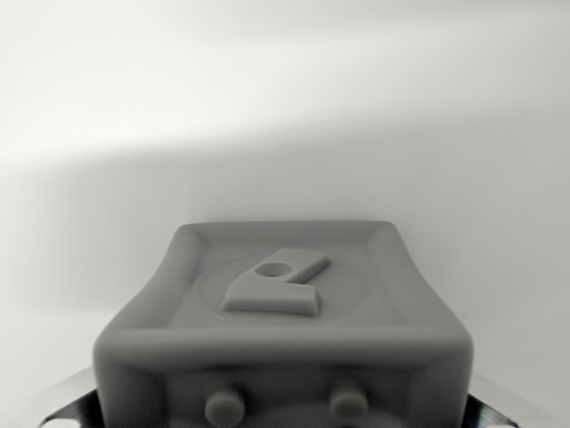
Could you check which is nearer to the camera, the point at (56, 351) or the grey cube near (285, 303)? the grey cube near (285, 303)
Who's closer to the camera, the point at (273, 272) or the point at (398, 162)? the point at (273, 272)
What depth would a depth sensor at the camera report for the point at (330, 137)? 0.11 metres
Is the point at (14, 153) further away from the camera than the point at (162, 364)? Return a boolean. true
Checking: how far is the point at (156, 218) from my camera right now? 0.12 metres
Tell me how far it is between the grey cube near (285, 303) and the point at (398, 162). 0.05 metres
